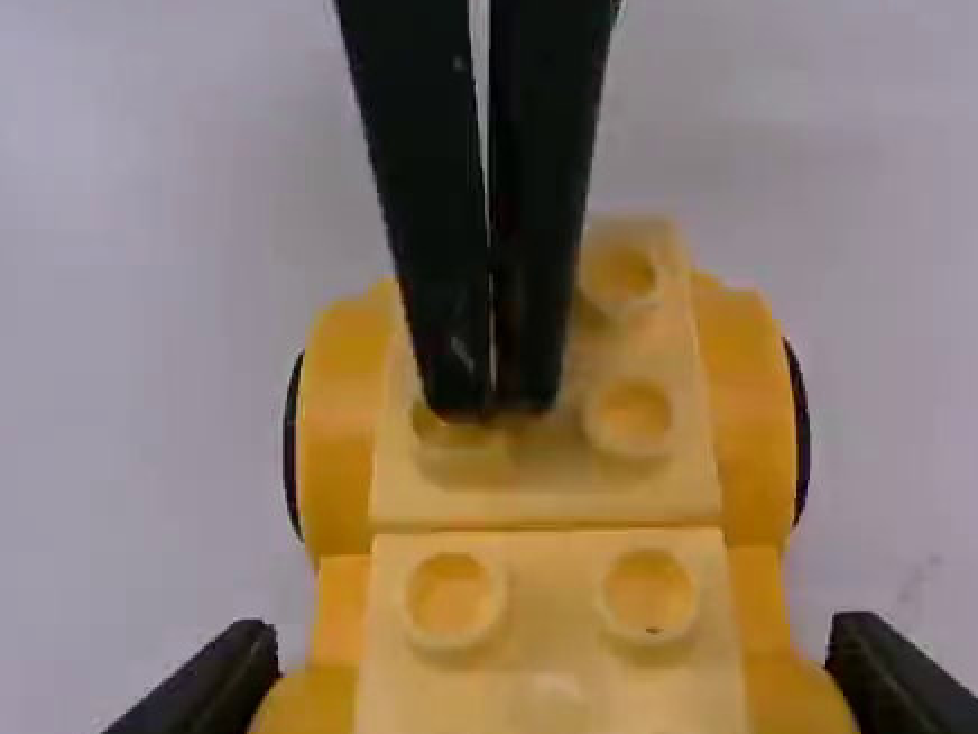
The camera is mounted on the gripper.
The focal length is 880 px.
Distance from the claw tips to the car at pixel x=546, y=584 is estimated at 21 millimetres.
